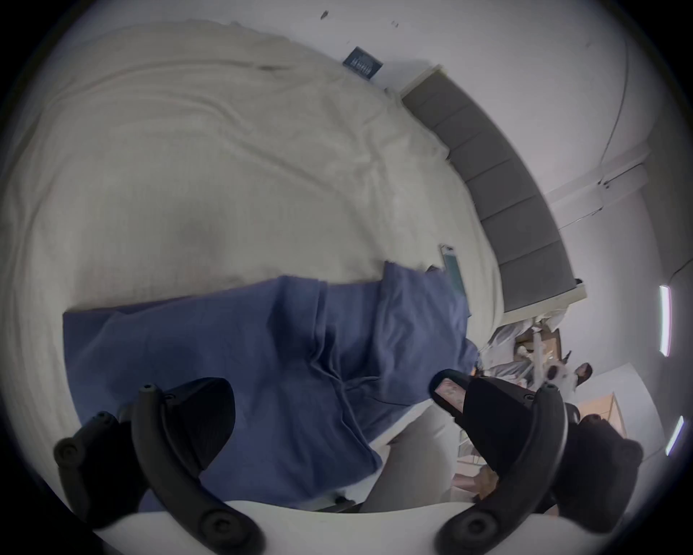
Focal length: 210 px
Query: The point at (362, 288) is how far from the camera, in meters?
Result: 0.205
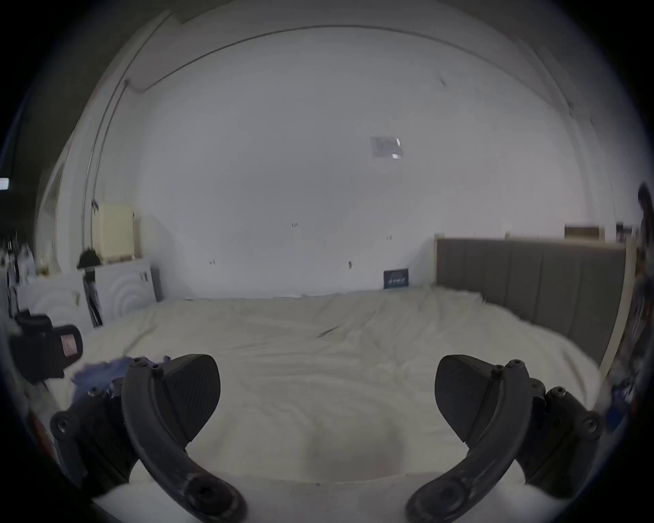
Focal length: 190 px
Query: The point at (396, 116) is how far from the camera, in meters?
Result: 1.114
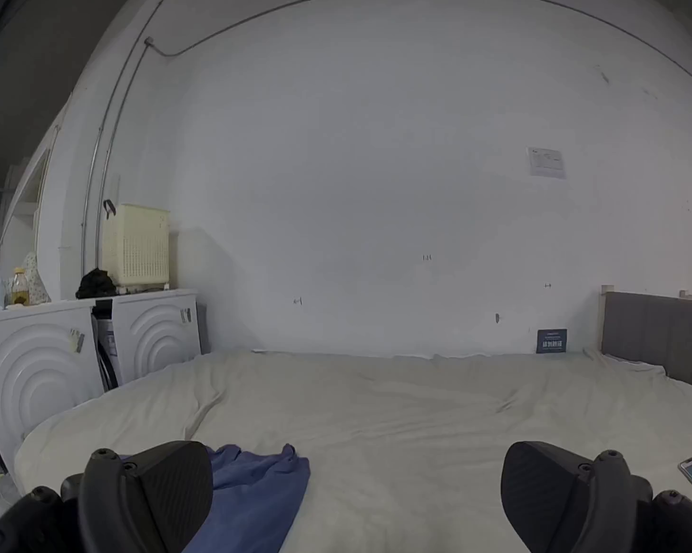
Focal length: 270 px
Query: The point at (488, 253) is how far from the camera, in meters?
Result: 1.153
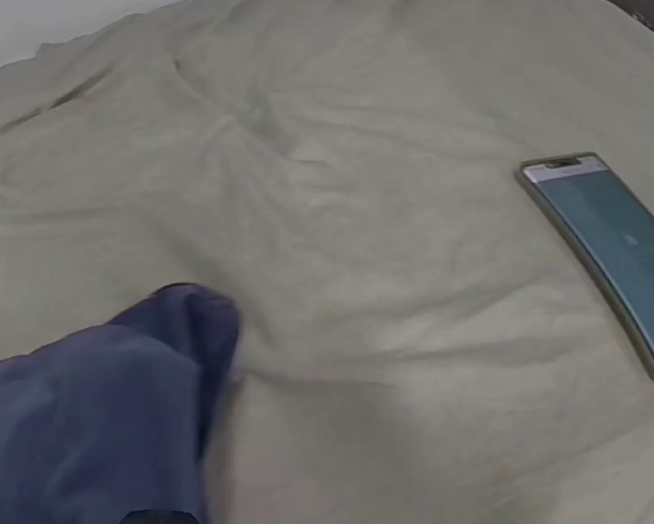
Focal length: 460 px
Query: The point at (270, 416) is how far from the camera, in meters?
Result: 0.188
